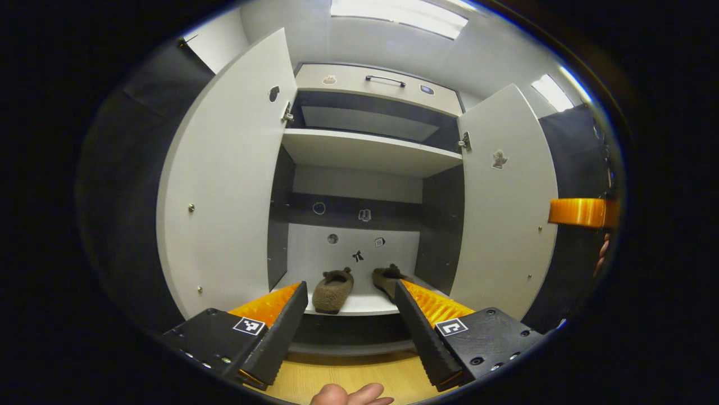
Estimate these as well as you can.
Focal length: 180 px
Distance of the point at (x=455, y=169) from the lens? Report lengths in centimeters. Answer: 48.4 cm
Distance of the point at (x=277, y=199) from the lens? Report lengths in centimeters. Answer: 41.5 cm
Distance of the point at (x=340, y=277) from the lens? Report lengths in centimeters. Answer: 43.9 cm
Distance of the point at (x=294, y=175) from the lens? Report lengths in centimeters. Answer: 57.1 cm
Distance of the point at (x=464, y=145) from the lens? Report lengths in centimeters. Answer: 42.7 cm
